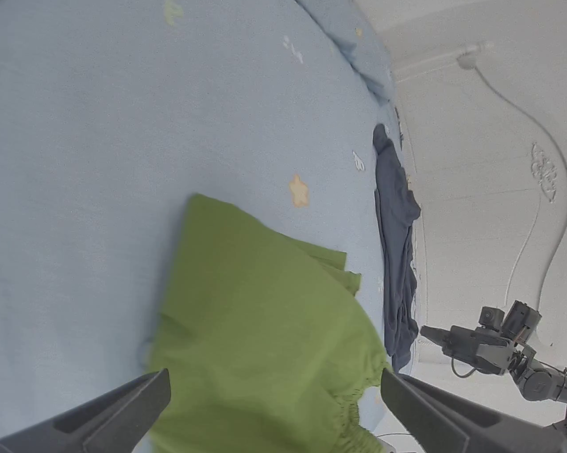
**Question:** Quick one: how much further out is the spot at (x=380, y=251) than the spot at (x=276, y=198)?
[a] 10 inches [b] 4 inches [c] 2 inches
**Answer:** [a] 10 inches

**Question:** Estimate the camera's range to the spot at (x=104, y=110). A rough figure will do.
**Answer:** 4 inches

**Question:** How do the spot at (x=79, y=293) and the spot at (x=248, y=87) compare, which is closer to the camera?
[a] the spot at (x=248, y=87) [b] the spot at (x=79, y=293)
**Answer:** [b] the spot at (x=79, y=293)

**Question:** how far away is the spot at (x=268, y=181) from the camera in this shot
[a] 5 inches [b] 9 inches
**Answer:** [b] 9 inches

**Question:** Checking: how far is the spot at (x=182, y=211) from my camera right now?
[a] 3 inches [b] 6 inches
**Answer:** [b] 6 inches

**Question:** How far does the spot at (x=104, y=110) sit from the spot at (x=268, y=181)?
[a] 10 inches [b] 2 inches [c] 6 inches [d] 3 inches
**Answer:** [c] 6 inches

